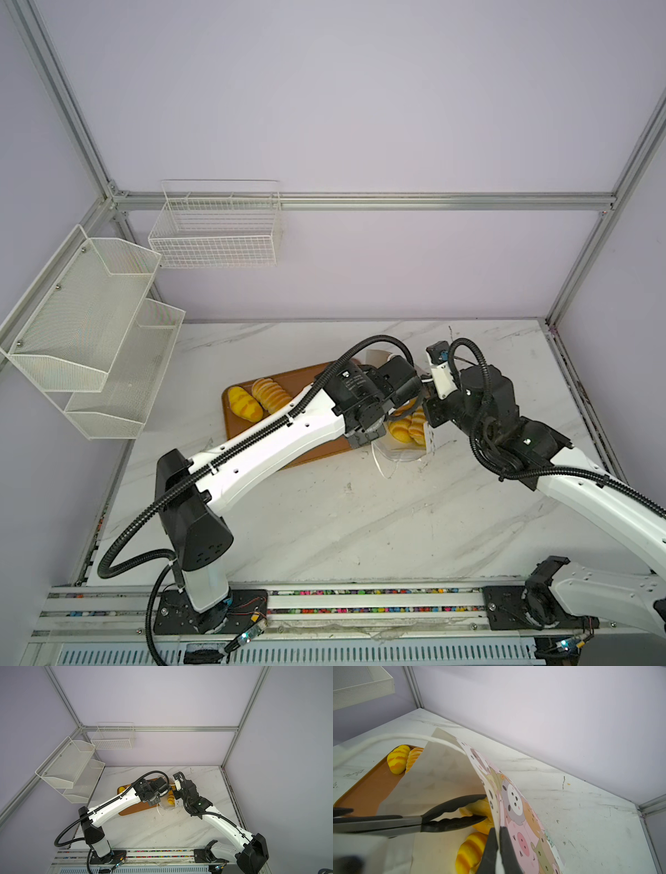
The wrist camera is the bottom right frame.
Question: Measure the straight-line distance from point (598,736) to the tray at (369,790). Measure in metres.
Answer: approximately 0.745 metres

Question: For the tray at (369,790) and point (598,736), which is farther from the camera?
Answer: point (598,736)

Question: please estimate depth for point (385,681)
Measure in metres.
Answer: approximately 0.404 metres

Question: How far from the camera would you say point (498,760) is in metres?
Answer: approximately 0.500 metres

